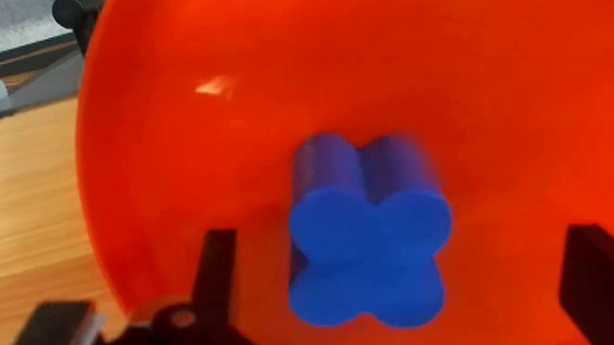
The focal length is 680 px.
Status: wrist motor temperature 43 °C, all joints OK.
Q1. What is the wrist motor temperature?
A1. The wrist motor temperature is 43 °C.

Q2. Straight-line distance, the block located at column 372, row 256 to pixel column 594, row 58? Use cm. Use a full sentence.
A2. Between the block located at column 372, row 256 and pixel column 594, row 58, the distance is 7.1 cm.

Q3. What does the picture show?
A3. A robot or hand-held gripper's camera looks down at an object with four rounded lobes resting on a round surface, with wood visible at the side.

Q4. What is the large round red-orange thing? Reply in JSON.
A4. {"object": "plate or shallow dish"}

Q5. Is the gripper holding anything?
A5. Nothing, it's open.

Q6. How far does pixel column 543, row 128 sit from the plate located at column 533, row 79? Use cm. Use a full sentence.
A6. The real-world distance between the plate located at column 533, row 79 and pixel column 543, row 128 is approximately 1.3 cm.

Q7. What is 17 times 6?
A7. 17 times 6 is 102.

